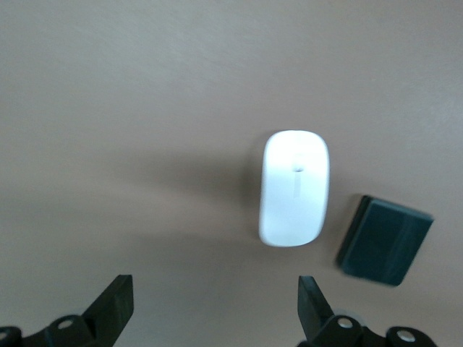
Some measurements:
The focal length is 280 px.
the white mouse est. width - 0.06 m
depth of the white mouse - 0.23 m
